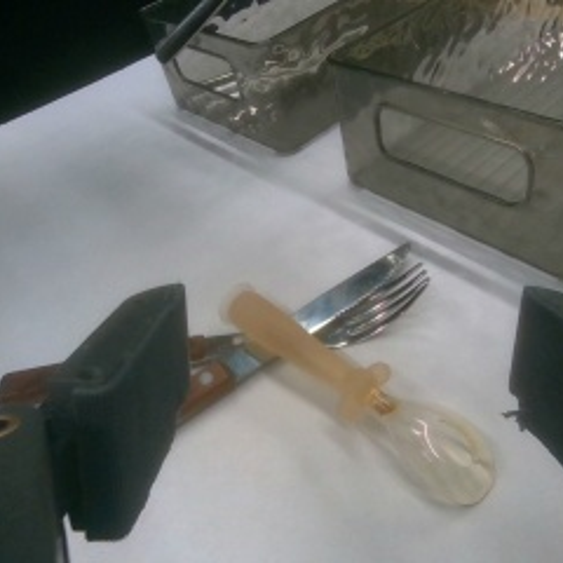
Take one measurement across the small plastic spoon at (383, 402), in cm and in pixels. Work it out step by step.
True size ~ 12.4 cm
Endpoints: (250, 288), (487, 491)
Size in pixels = sqrt((487 - 250)**2 + (491 - 288)**2) = 312 px
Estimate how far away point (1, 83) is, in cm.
95.7
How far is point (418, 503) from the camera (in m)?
0.175
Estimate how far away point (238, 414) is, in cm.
21.2
